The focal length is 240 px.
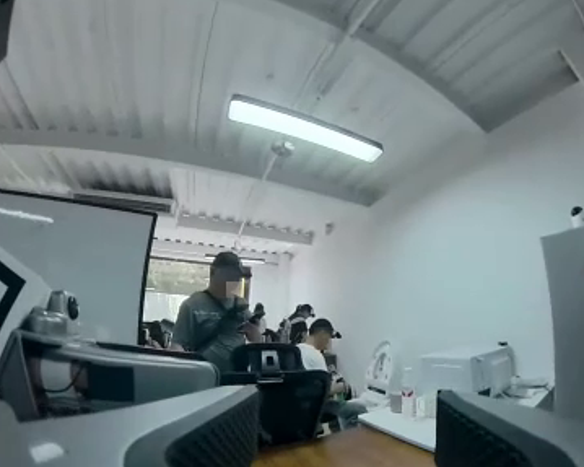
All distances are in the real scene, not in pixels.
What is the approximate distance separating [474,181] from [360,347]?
2.143 metres

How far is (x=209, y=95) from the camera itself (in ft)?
6.091

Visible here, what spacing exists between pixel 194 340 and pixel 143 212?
0.684 metres

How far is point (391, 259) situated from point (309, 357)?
4.342 ft

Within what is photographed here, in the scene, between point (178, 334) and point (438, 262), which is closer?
point (178, 334)

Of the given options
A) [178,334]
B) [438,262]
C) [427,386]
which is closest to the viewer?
[427,386]

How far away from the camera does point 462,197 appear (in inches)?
66.61

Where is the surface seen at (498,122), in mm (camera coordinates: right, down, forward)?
(1537, -939, 1451)

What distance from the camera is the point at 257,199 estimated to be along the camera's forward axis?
3408mm

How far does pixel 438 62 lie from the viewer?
1345 millimetres

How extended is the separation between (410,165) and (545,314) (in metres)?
1.888

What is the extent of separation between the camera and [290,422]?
2.497 ft

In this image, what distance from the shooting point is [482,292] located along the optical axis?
4.479 feet

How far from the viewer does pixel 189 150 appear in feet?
8.003

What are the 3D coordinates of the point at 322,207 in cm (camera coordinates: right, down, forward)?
(42.7, -37.3, 346.7)

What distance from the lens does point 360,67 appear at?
152.9 cm

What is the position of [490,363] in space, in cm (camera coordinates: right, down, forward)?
(86.7, 56.5, 76.6)

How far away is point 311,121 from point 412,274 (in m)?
1.563

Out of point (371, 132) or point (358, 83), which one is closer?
point (358, 83)

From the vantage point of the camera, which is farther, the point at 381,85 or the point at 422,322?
the point at 422,322

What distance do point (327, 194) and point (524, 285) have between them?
2.169 metres

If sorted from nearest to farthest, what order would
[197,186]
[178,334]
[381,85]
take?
1. [178,334]
2. [381,85]
3. [197,186]

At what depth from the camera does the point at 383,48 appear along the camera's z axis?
4.143ft
